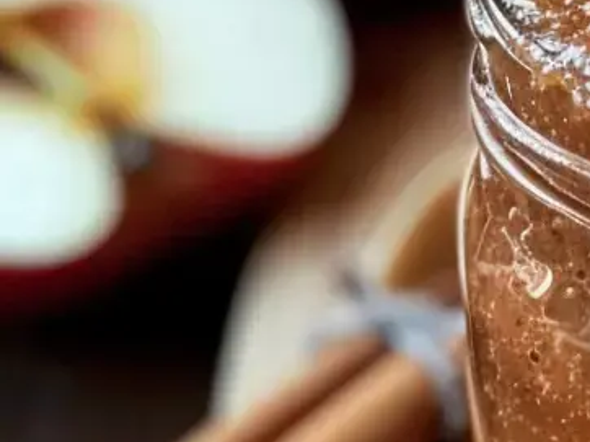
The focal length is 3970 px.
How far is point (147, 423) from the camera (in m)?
0.440
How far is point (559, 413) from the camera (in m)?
0.314
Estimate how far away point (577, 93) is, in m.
0.305
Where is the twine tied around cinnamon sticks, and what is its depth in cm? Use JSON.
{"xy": [405, 336], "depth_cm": 41.2}
